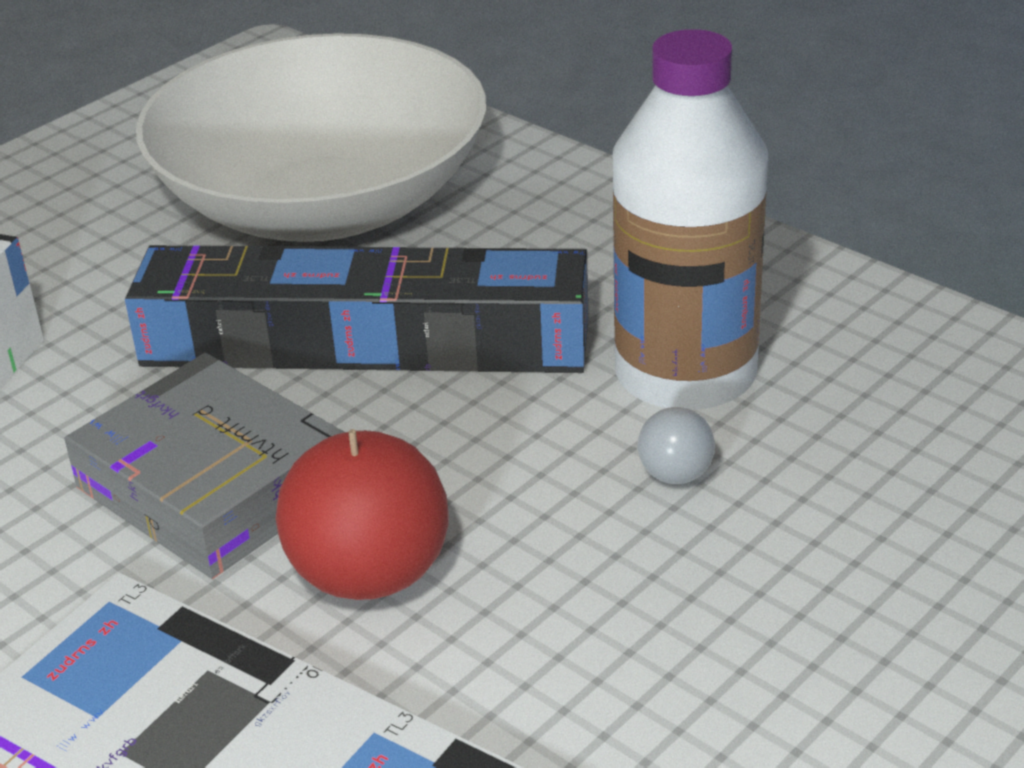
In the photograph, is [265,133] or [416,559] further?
[265,133]

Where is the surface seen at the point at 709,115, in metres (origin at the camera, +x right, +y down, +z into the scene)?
(0.075, -0.102, 0.666)

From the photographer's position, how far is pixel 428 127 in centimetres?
89.7

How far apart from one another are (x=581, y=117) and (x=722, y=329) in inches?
85.03

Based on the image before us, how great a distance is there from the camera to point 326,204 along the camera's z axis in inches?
31.06

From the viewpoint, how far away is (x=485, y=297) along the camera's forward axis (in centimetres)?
73.9

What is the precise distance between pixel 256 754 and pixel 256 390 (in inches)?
7.02

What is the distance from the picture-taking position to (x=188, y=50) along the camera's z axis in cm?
308.7

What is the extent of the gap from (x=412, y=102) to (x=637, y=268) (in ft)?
0.82

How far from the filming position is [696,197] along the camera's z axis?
670mm

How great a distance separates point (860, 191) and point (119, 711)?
7.070ft

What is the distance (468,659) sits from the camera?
62.4 centimetres

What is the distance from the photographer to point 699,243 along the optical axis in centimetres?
68.3

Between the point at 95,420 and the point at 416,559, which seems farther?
the point at 95,420

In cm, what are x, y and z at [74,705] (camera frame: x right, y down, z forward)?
(-14.9, 11.0, 60.0)

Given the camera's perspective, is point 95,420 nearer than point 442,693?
No

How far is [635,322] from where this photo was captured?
0.72m
